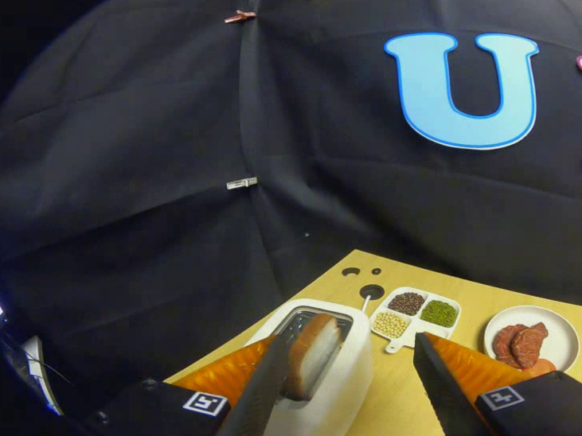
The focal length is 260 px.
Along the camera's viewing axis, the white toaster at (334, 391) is 178mm out.
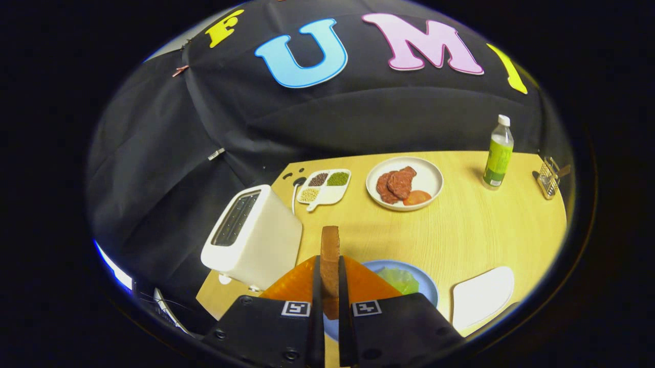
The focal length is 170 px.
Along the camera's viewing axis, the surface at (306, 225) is 437mm out.
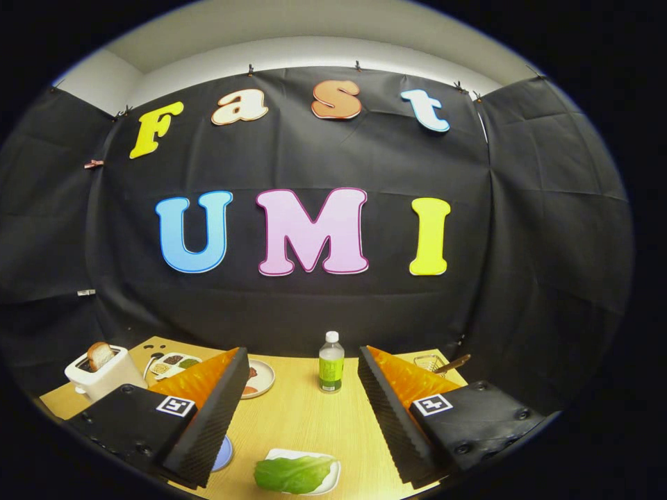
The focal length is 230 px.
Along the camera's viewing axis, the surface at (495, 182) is 755mm out.
